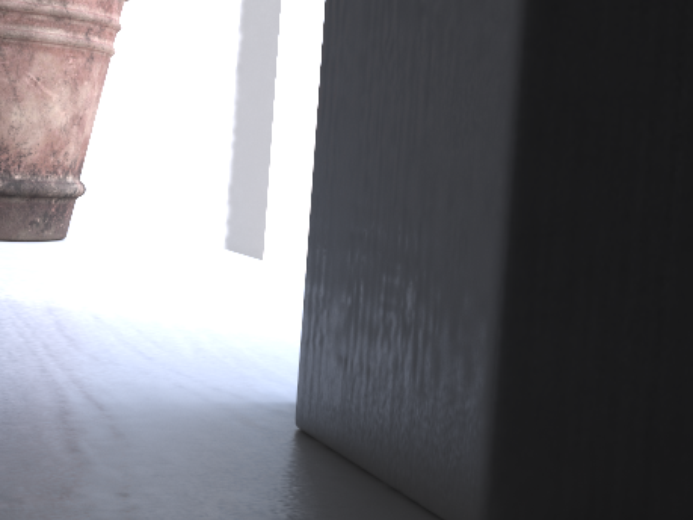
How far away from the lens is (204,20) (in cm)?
210

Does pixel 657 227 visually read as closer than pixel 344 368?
Yes

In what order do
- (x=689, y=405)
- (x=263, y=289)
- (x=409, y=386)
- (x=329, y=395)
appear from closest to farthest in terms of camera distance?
(x=689, y=405), (x=409, y=386), (x=329, y=395), (x=263, y=289)

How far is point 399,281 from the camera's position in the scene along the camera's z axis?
489 mm

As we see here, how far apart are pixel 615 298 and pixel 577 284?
0.01m

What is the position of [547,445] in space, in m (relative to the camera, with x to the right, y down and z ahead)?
(0.06, 0.06, 0.43)

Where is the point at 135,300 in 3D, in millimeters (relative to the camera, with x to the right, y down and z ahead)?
(-165, 31, 1043)

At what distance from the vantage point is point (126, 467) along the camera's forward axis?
0.49 meters

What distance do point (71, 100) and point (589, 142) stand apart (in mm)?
1221

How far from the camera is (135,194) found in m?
2.08

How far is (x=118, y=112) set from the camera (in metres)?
2.06

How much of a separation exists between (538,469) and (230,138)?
1738 millimetres

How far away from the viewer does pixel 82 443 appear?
52 centimetres

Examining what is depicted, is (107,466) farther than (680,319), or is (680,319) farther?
(107,466)

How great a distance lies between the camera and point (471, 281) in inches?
17.1

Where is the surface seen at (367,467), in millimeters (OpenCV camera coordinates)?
(8, 78, 509)

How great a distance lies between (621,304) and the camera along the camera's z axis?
434 millimetres

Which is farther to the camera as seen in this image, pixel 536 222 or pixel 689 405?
pixel 689 405

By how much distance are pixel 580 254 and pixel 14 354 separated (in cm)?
40

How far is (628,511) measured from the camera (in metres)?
0.44

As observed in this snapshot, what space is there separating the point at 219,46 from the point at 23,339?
1.38 meters

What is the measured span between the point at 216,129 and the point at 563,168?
173 cm

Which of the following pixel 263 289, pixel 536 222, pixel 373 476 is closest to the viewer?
pixel 536 222
